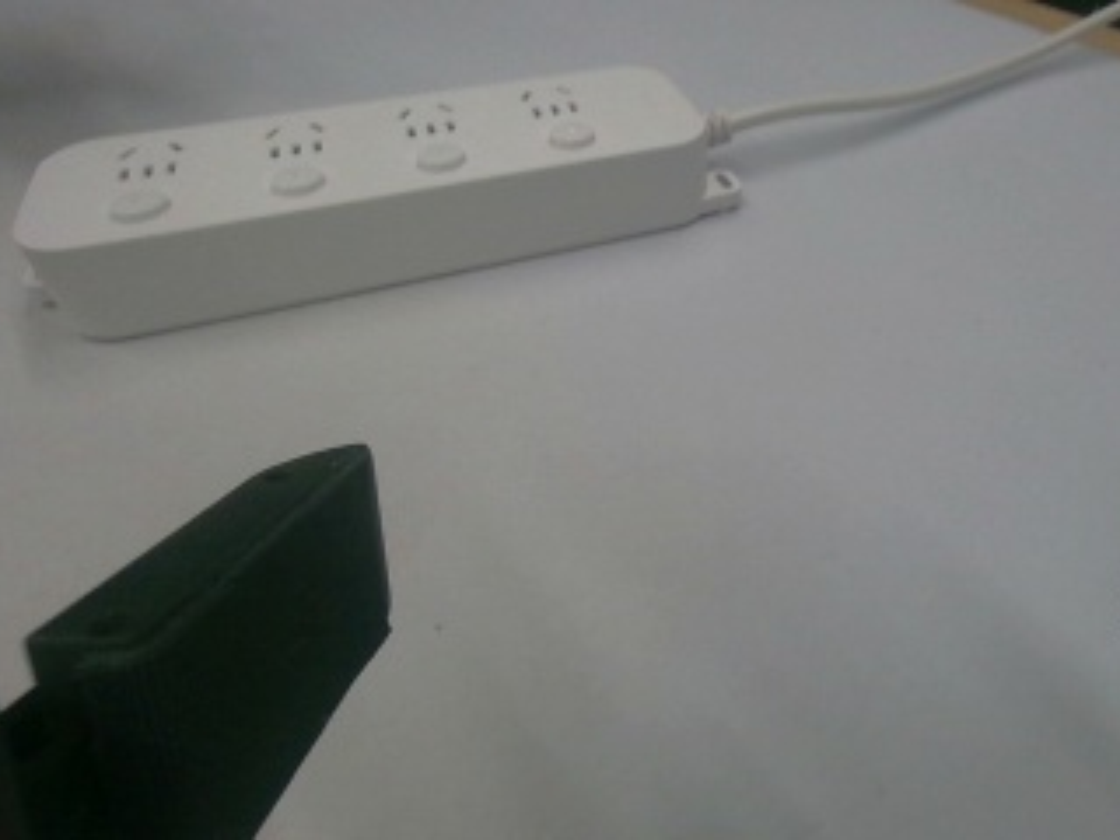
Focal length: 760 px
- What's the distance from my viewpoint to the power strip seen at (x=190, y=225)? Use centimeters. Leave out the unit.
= 20.8
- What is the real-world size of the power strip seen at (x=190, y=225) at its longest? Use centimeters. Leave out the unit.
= 19.8
